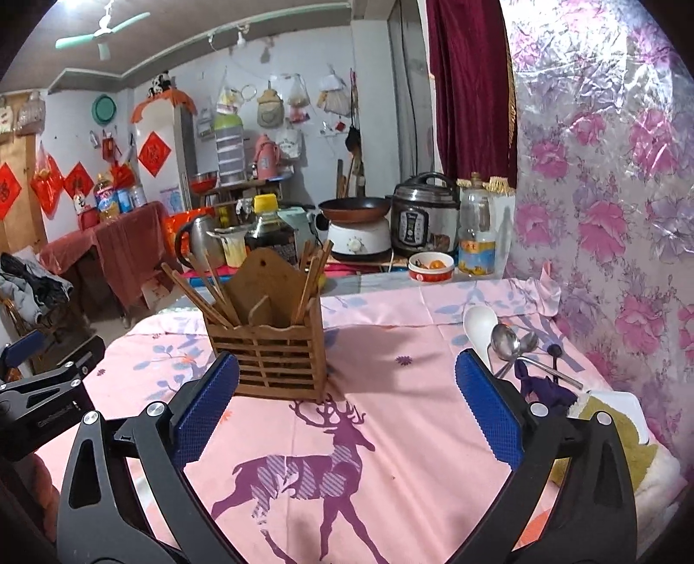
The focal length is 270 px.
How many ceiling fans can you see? There is one ceiling fan.
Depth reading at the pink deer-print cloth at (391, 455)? Maybe 0.232 metres.
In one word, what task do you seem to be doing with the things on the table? Tidying
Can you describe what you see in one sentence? A gripper with blue pads reaches over a pink cloth with a purple deer on it, where a wooden utensil holder and some spoons sit in front of a cluttered home kitchen.
